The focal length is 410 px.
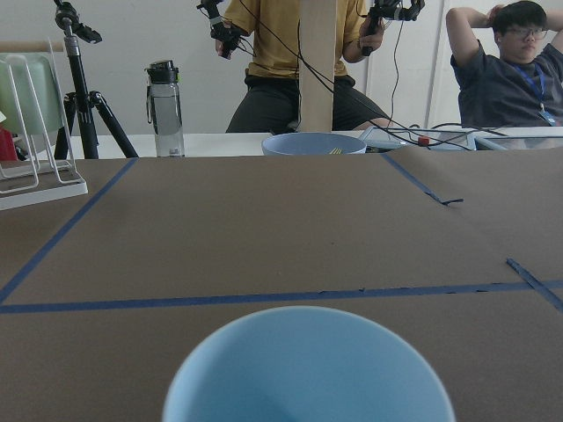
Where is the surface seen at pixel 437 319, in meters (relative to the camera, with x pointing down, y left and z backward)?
(0.071, -0.104, -0.274)

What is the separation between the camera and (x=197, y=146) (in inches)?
45.39

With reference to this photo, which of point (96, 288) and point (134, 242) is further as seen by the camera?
point (134, 242)

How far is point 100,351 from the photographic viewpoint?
0.248 meters

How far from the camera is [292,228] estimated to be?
0.409 metres

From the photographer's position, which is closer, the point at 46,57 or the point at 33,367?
the point at 33,367

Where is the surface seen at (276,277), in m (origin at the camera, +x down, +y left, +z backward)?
(0.051, 0.004, -0.324)

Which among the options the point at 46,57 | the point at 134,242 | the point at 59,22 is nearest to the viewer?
the point at 134,242

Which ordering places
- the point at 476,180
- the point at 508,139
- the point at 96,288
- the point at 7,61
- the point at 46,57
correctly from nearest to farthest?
the point at 96,288 < the point at 7,61 < the point at 46,57 < the point at 476,180 < the point at 508,139

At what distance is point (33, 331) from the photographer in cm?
26.3

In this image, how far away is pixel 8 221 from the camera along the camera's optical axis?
42.5 centimetres

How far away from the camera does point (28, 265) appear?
34.1cm

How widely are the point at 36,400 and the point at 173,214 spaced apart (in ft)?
0.811

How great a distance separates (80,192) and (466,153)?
0.582 m

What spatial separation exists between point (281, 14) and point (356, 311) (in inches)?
57.36

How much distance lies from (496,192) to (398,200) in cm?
12.9

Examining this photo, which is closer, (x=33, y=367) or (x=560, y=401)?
(x=560, y=401)

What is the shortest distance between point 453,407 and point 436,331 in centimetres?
6.0

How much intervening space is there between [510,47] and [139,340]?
2015mm

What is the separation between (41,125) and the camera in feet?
1.589

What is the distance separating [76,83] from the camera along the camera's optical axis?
74.7 centimetres

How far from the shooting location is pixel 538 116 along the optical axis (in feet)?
5.461

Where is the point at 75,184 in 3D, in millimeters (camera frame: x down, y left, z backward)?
(-35, 251, -497)
